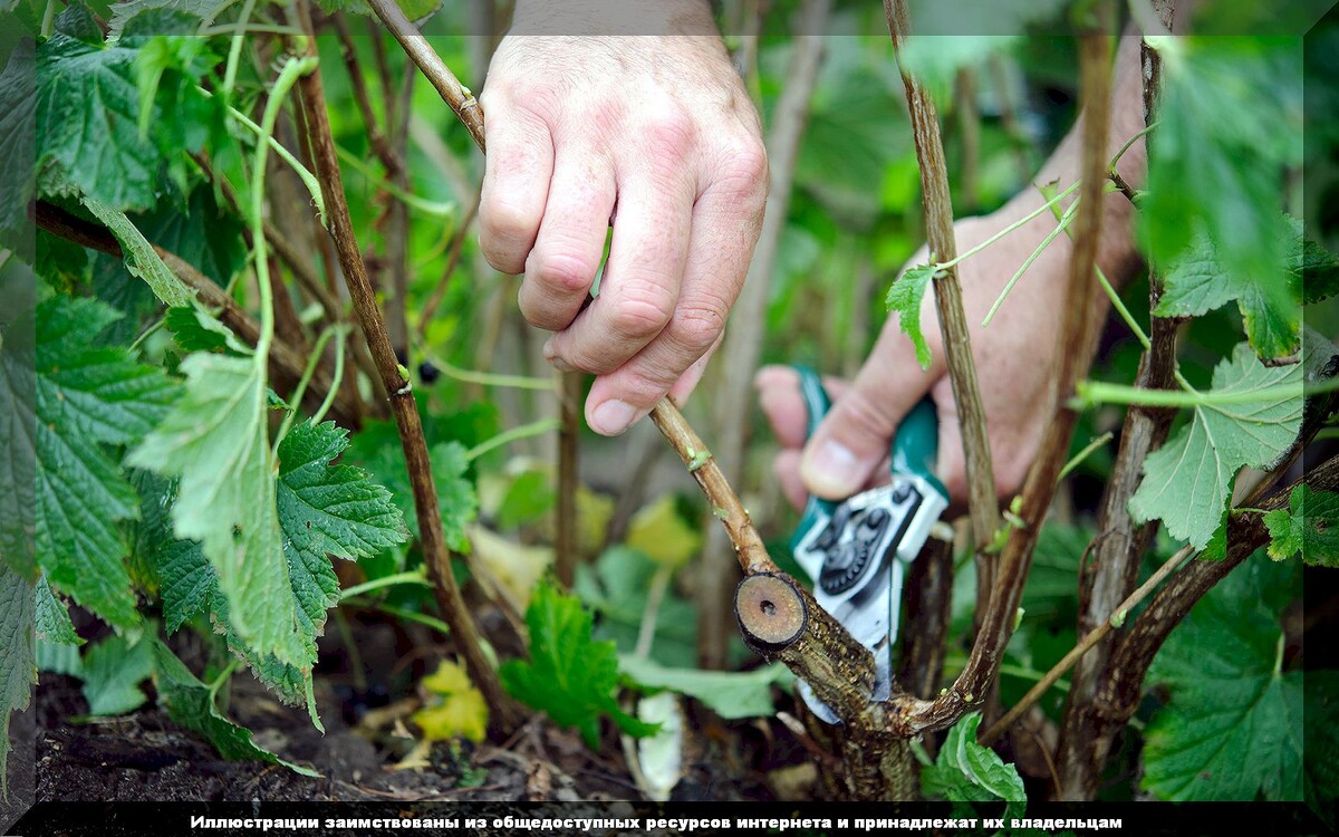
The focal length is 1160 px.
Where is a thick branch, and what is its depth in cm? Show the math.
Position in the image: (1118, 530)
Edges: (1076, 798), (1156, 59)
Size in pixels = sqrt((1156 - 1076)^2 + (798 - 59)^2) = 743 px
Actual size: about 28.3 cm
Distance = focal length * actual size / size in pixels = 1160 * 28.3 / 743 = 44.2 cm
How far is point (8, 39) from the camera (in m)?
0.37
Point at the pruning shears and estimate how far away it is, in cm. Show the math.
Position in the image: (870, 536)
Edges: (838, 721), (922, 400)
Size in pixels = sqrt((922 - 838)^2 + (721 - 400)^2) = 332 px
Actual size: about 13.4 cm
Distance = focal length * actual size / size in pixels = 1160 * 13.4 / 332 = 46.8 cm
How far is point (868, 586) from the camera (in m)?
0.46
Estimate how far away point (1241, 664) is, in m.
0.46
